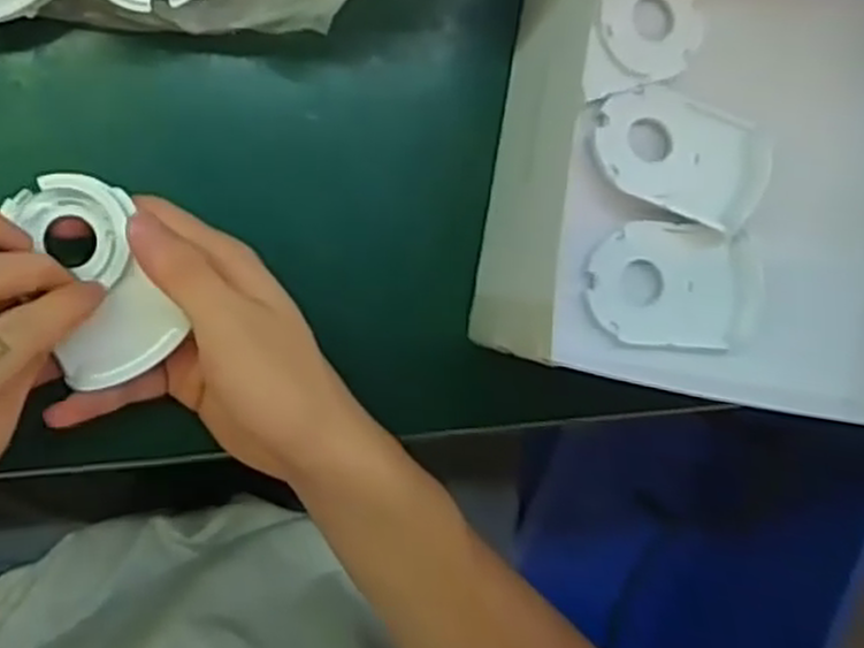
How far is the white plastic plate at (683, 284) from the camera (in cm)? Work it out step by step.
Edge pixels: (583, 292), (760, 291)
Actual size ≈ 8.3 cm
Size in pixels = √((760 − 583)² + (292 − 291)²) = 177 px
Focal length ≈ 900 px
Distance from the camera = focal length × actual size ÷ size in pixels = 900 × 8.3 ÷ 177 = 42.2 cm
